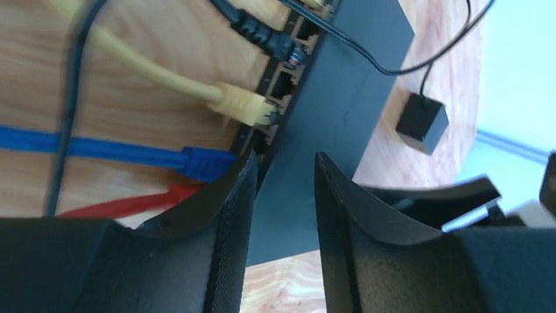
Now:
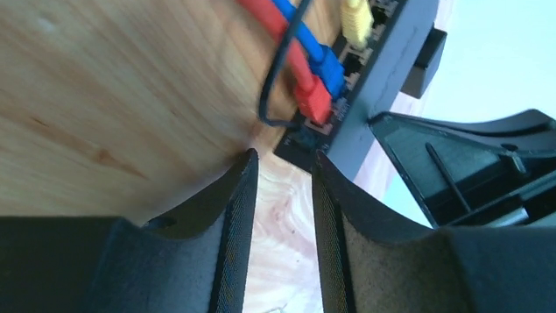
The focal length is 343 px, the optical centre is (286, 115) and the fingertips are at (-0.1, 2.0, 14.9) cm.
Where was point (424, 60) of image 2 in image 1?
[416, 131]
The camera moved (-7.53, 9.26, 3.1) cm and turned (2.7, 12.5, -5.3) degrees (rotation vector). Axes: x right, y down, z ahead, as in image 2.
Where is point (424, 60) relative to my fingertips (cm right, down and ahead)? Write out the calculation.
Same point in image 1: (416, 131)
Lens distortion: small
Without the rotation = (416, 131) rotated by (-2.7, -12.5, 5.3) degrees = (334, 154)
Disparity in y = 154 - 60 = 94 px
Pixels from centre = 154 - 115 = 39 px
Depth = (focal length · move down - pixels from centre · move ahead) / disparity = (343 · 9.26 - 39 · 3.1) / 94 = (3176.18 - 120.9) / 94 = 3055.28 / 94 = 32.5 cm
Right of the camera = (x - centre x) · depth / focal length = (424 - 286) · 32.5 / 343 = 13.1 cm
Down from the camera = (y - centre y) · depth / focal length = (60 - 115) · 32.5 / 343 = -5.2 cm
From the fingertips = (right, down, depth) - fingertips = (13.1, -5.2, 32.5) - (-0.1, 2.0, 14.9) = (13.2, -7.2, 17.6) cm
Between the fingers? no
